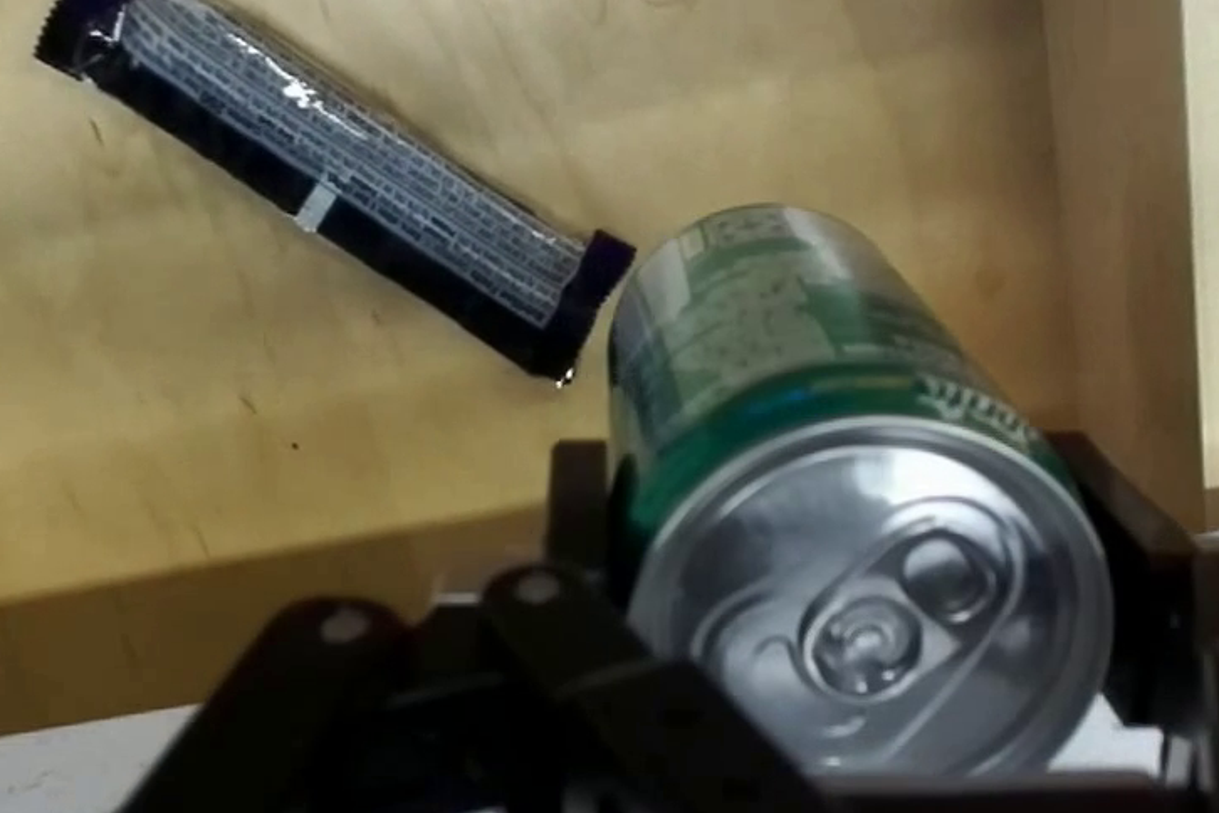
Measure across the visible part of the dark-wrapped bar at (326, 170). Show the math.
Actual size ≈ 3.8 cm
Opposite edges: (294, 221), (373, 98)
Apparent size = √((373 − 294)² + (221 − 98)²) = 146 px
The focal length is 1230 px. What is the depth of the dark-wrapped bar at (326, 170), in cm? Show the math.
Distance = focal length × actual size ÷ apparent size = 1230 × 3.8 ÷ 146 = 32.0 cm
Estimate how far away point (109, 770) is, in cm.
23.1
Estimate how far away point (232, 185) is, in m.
0.339
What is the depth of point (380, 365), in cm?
35.6
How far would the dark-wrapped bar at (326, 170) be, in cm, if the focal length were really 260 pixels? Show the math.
Distance = focal length × actual size ÷ apparent size = 260 × 3.8 ÷ 146 = 6.8 cm
